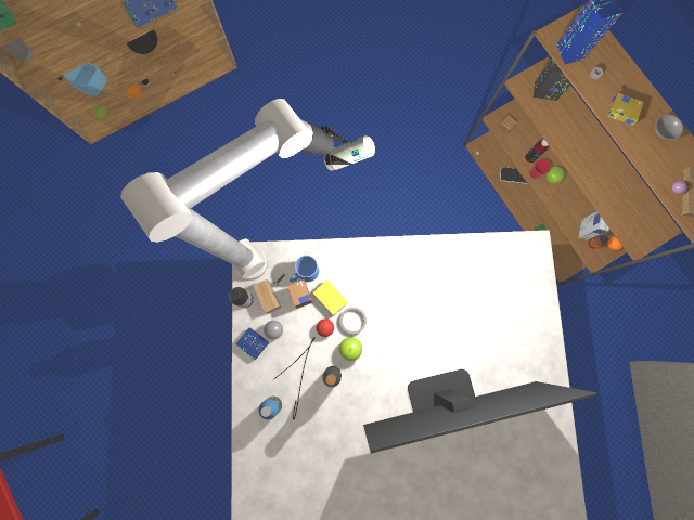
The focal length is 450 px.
1. From where this photo was taken, how far away is the bottle seen at column 270, row 407? [m]
About 1.42 meters
2. Please tell me the depth of the mug seen at column 306, row 269 as seen from the camera. [m]
About 1.63 meters
3. Between the sponge seen at column 330, row 297 and the surface at column 502, row 184, which is at greater depth?
The surface at column 502, row 184
